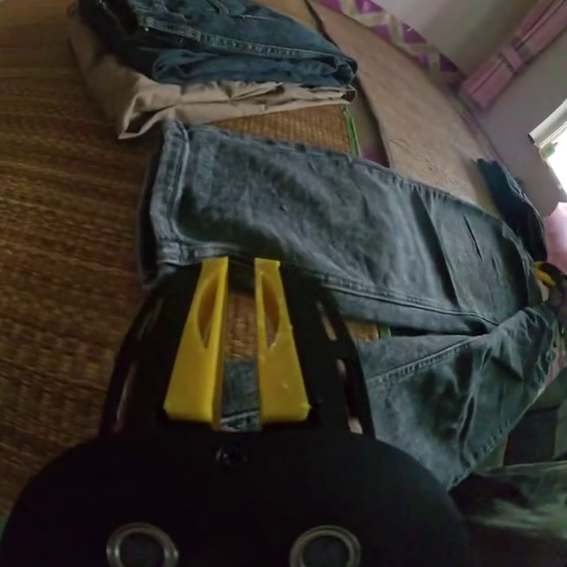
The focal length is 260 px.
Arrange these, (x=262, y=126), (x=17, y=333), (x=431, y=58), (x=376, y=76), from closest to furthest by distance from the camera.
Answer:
(x=17, y=333), (x=262, y=126), (x=376, y=76), (x=431, y=58)

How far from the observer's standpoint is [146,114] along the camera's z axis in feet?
0.591

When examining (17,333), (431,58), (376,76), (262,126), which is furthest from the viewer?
(431,58)

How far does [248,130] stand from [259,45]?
127 mm

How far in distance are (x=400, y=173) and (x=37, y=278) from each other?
1.627ft

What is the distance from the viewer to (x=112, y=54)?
161 mm

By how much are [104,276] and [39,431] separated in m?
0.125

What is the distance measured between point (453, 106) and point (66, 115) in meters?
1.914

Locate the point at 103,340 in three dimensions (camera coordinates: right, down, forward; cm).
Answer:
(-12.1, 4.2, 14.8)

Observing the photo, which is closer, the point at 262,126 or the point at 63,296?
the point at 63,296

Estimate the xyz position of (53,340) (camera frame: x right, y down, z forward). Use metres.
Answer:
(-0.153, 0.044, 0.131)

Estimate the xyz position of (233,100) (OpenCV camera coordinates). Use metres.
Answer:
(-0.054, -0.218, 0.257)

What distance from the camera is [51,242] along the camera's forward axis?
14.5 cm

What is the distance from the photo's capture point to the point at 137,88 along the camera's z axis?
0.159 metres

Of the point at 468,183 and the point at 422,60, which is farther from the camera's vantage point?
the point at 422,60

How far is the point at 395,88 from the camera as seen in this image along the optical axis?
0.699 meters

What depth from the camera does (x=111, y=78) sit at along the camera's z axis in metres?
0.160

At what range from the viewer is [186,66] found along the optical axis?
19.9cm

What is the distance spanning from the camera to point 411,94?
77.2 centimetres

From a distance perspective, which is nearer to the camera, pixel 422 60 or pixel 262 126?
pixel 262 126

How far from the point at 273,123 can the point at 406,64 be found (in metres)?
1.489

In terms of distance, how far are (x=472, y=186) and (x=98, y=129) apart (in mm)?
931

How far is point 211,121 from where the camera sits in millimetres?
249
